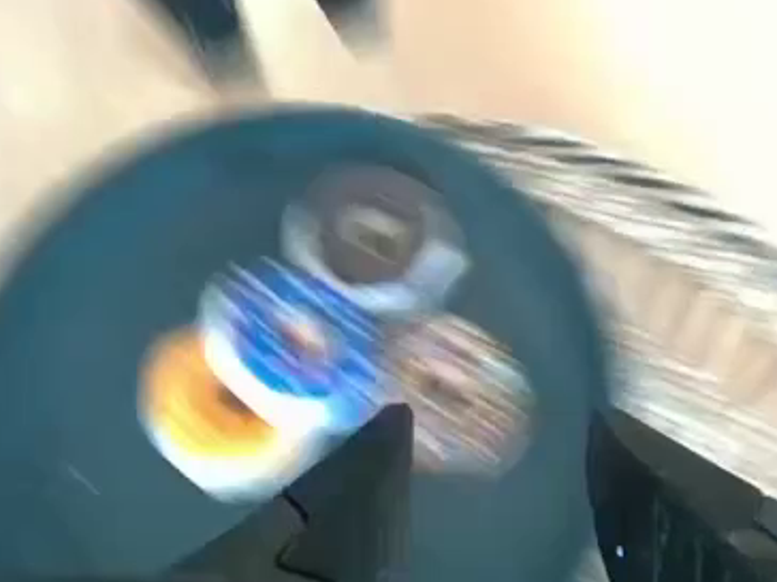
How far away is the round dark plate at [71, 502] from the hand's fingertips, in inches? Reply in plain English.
The round dark plate at [71, 502] sits 5.4 in from the gripper's fingertips.
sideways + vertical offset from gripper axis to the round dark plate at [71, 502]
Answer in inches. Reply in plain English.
The alignment correction needed for the round dark plate at [71, 502] in the gripper's own frame is 4.4 in left and 2.1 in down.
